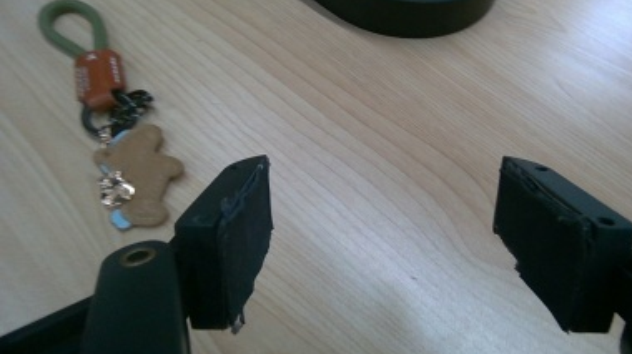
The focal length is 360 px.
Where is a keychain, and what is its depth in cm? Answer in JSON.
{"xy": [138, 170], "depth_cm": 18.5}
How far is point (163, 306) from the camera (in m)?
0.053
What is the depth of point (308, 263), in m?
0.171
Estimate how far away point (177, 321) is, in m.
0.051
